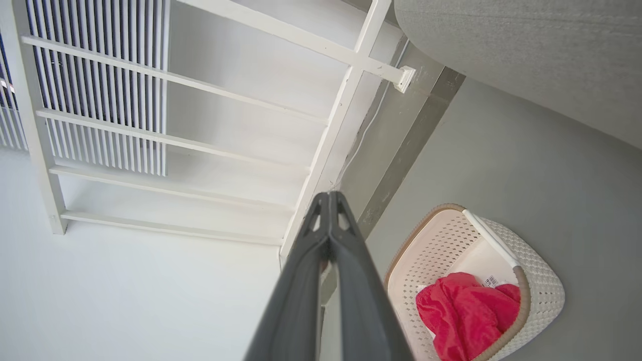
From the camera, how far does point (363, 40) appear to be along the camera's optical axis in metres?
0.668

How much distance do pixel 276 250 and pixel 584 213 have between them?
1002 mm

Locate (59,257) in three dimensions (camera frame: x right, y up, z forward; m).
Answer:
(-0.941, -0.280, 0.846)

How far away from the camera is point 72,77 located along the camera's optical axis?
2.074 ft

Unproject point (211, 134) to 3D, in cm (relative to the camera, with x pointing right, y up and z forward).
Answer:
(-44.7, 18.7, 101.0)

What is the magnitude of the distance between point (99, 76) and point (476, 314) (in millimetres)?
1015

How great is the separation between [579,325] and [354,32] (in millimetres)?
946

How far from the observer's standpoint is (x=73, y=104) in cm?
67.1

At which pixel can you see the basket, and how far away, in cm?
[544,296], 29.6 cm

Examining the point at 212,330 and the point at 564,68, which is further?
the point at 212,330

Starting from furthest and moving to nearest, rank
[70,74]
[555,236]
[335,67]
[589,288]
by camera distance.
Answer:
[335,67]
[70,74]
[555,236]
[589,288]

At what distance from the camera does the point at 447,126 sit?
651mm

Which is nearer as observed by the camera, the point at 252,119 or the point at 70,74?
the point at 70,74

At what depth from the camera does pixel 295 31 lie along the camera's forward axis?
63.6 cm

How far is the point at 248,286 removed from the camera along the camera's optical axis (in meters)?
1.052

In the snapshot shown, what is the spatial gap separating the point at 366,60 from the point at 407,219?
477 millimetres

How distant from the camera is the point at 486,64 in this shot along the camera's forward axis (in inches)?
9.91

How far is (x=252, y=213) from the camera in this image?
3.587ft
